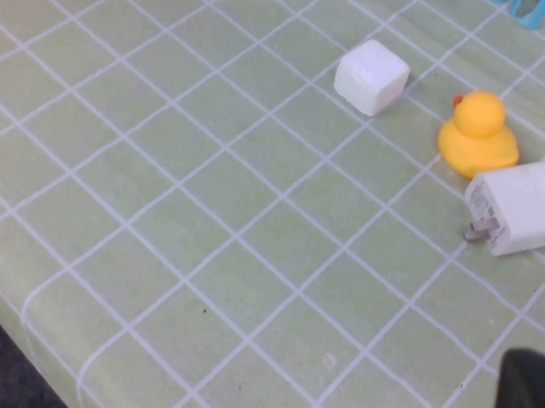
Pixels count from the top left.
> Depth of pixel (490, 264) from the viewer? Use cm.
41.4 centimetres
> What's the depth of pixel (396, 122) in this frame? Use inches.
18.4 inches
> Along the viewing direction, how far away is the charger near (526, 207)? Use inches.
15.8 inches
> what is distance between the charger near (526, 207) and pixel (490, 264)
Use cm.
4.0 centimetres
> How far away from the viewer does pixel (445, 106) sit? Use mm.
480 millimetres
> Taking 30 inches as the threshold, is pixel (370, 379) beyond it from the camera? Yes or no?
no
